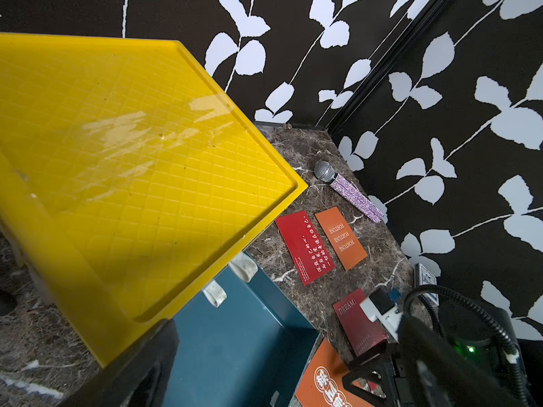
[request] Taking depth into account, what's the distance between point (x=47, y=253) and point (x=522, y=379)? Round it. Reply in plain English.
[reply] I get 41 centimetres.
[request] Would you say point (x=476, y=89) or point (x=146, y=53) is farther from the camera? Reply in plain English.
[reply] Point (x=476, y=89) is more distant.
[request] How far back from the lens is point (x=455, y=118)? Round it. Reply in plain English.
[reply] Close to 58 centimetres.
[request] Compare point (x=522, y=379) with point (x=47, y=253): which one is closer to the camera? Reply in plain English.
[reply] Point (x=47, y=253), by the look of it.
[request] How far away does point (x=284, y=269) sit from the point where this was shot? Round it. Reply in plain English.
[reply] The camera is 44 centimetres from point (x=284, y=269).
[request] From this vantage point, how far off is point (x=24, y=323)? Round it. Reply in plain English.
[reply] I'd say 25 centimetres.
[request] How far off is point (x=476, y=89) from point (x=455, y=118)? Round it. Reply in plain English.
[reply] About 7 centimetres, straight-line.
